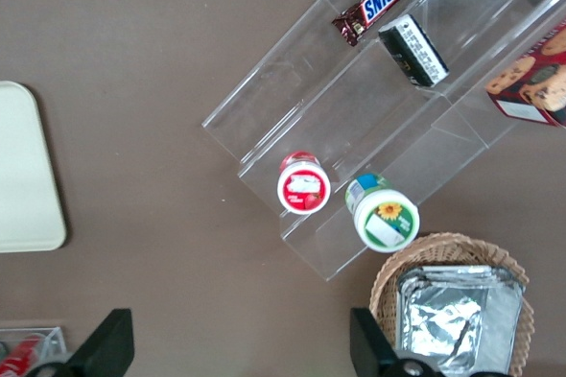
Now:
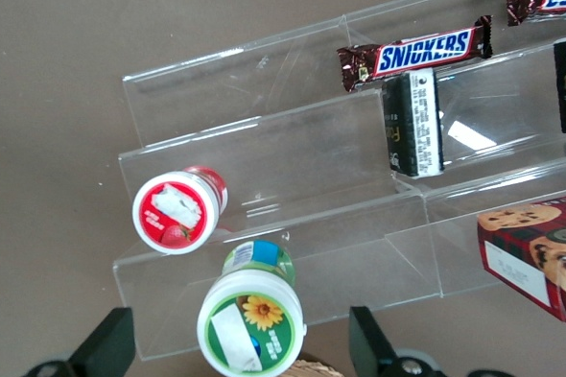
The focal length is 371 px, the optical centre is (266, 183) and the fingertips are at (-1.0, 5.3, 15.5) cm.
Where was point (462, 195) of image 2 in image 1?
[469, 77]
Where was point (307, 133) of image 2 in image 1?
[346, 94]
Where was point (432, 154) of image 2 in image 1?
[436, 66]
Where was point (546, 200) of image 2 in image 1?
[525, 52]
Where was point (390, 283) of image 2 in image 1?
[451, 157]
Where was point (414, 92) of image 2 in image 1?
[404, 35]
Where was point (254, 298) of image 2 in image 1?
[382, 206]
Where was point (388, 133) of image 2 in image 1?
[400, 65]
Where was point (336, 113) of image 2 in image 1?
[356, 67]
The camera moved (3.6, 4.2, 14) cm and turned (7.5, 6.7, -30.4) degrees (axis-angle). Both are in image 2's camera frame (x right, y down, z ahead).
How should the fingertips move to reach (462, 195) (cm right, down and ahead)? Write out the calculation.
In image 1: (469, 77)
Lens distortion: small
Without the rotation = (469, 77) rotated by (-7.5, -6.7, 30.4) degrees = (427, 228)
Shift in x = 427 − 462 = -35 px
Pixels from centre = 427 − 266 = 161 px
Depth = (focal length × move right − pixels from centre × move ahead) ÷ shift = (371 × 3.6 − 161 × 14) ÷ (-35) = (1335.6 − 2254) ÷ (-35) = -918.4 ÷ (-35) = 26.2 cm
Right of the camera ≈ 14.0 cm
Down from the camera ≈ 0.8 cm
From the fingertips = (right, down, depth) − fingertips = (14.0, 0.8, 26.2) − (-1.0, 5.3, 15.5) = (15.0, -4.5, 10.7) cm
Is that point where the fingertips would close? no
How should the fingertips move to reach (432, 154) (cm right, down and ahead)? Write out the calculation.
In image 1: (436, 66)
Lens distortion: small
Without the rotation = (436, 66) rotated by (-7.5, -6.7, 30.4) degrees = (406, 203)
Shift in y = 203 − 154 = 49 px
Pixels from centre = 203 − 183 = 20 px
Depth = (focal length × move down − pixels from centre × move ahead) ÷ shift = (371 × 4.2 − 20 × 14) ÷ 49 = (1558.2 − 280) ÷ 49 = 1278.2 ÷ 49 = 26.1 cm
Right of the camera = (x − centre x) × depth ÷ focal length = (432 − 266) × 26.1 ÷ 371 = 11.7 cm
Down from the camera = (y − centre y) × depth ÷ focal length = (154 − 183) × 26.1 ÷ 371 = -2.0 cm
From the fingertips = (right, down, depth) − fingertips = (11.7, -2.0, 26.1) − (-1.0, 5.3, 15.5) = (12.7, -7.3, 10.6) cm
Is that point where the fingertips would close? no
